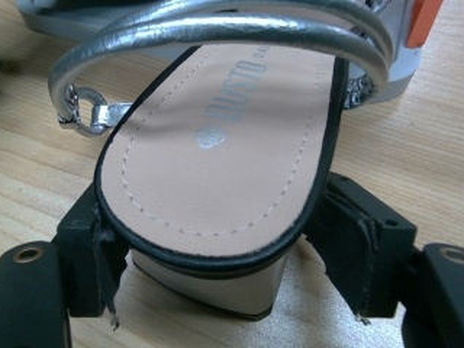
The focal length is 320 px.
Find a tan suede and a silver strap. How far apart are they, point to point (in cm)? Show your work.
Tan suede: pixel (206, 195), depth ≈ 6.0 cm
Silver strap: pixel (170, 23), depth ≈ 5.3 cm
Gap in the image plane ≈ 3.0 cm
Depth gap = 6.0 - 5.3 = 0.7 cm
Straight-line distance = √(gap in the image plane² + depth gap²) = √(3.0² + 0.7²) = 3.1 cm
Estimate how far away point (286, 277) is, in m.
0.10
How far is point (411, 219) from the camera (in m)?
0.11
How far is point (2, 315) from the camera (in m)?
0.05
